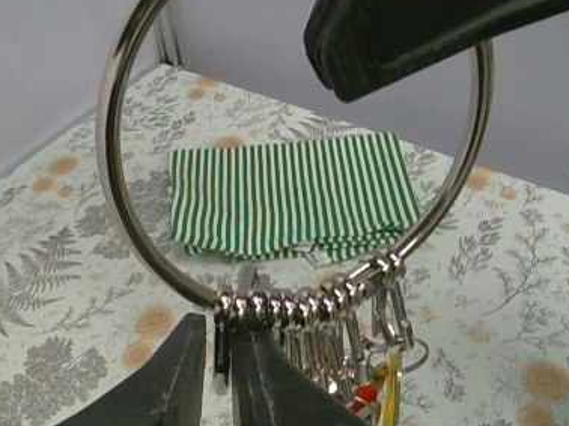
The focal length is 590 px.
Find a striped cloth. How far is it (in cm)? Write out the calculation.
Pixel: (334, 196)
Edge pixels: (172, 213), (413, 192)
Apparent size = sqrt((413 - 172)**2 + (213 - 192)**2) = 242 px
Real size ~ 26.5 cm
Depth = focal length * real size / apparent size = 590 * 26.5 / 242 = 64.6 cm
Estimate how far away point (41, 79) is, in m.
0.80
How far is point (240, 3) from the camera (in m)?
0.82
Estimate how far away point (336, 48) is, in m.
0.11
